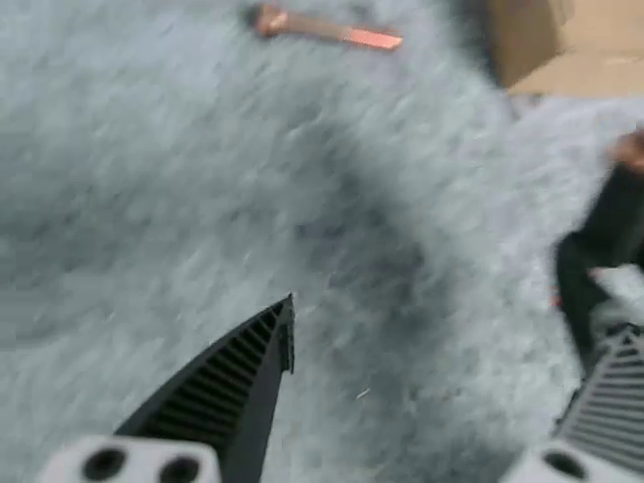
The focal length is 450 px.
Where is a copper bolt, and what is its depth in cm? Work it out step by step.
Pixel: (272, 20)
Edge pixels: (250, 18), (402, 40)
Span in pixels = sqrt((402 - 250)**2 + (40 - 18)**2) = 154 px
Actual span ~ 8.0 cm
Depth = focal length * actual span / span in pixels = 450 * 8.0 / 154 = 23.4 cm
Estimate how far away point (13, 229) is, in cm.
19.8
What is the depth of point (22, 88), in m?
0.205
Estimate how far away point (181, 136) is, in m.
0.216
